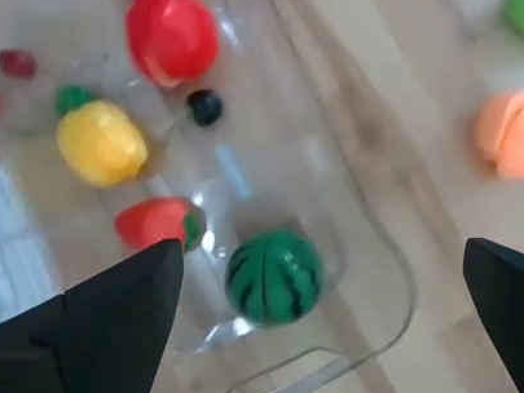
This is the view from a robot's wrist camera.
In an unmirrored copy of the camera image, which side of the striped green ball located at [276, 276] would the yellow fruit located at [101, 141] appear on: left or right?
left
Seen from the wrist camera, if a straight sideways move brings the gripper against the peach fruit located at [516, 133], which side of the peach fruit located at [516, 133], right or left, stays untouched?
right
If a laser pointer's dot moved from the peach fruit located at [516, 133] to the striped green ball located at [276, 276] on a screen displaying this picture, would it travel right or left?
left
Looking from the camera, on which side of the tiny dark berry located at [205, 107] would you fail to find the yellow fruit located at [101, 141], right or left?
right
